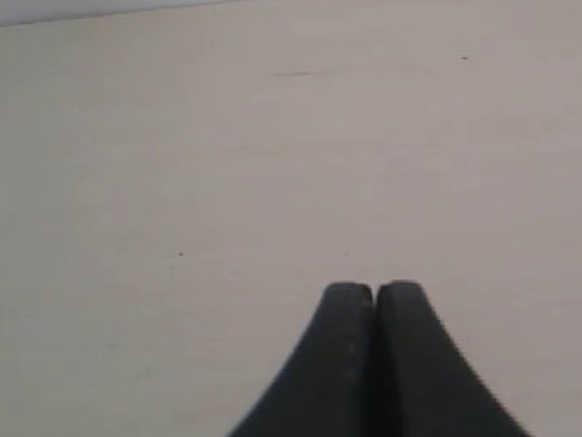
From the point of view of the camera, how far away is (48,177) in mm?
507

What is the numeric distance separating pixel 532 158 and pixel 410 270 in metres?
0.11

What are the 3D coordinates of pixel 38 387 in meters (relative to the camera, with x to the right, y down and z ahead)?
(-0.107, 0.070, 0.383)

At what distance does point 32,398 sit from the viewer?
0.38 metres

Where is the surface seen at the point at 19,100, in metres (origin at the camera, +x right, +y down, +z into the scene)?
(-0.183, -0.081, 0.583)

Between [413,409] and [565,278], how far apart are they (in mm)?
313

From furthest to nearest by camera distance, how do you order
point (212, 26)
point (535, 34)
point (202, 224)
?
point (212, 26), point (535, 34), point (202, 224)

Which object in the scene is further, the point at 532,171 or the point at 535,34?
the point at 535,34

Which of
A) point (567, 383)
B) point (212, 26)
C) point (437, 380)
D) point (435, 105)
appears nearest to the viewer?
point (437, 380)

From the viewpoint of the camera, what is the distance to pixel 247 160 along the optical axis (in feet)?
1.61

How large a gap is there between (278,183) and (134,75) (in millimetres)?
181

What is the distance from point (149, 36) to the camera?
0.64m

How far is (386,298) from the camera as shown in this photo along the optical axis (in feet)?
0.37

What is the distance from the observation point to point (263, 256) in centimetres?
42.3

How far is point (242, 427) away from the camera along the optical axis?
83 millimetres

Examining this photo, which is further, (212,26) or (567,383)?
(212,26)

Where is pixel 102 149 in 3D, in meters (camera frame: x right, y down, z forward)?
(-0.114, -0.043, 0.521)

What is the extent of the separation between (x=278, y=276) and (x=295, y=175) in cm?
8.1

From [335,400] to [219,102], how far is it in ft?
1.55

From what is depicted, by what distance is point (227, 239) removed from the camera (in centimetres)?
43.8

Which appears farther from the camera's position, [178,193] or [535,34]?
[535,34]

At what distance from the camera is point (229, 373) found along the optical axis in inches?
14.57

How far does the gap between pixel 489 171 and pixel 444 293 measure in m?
0.10
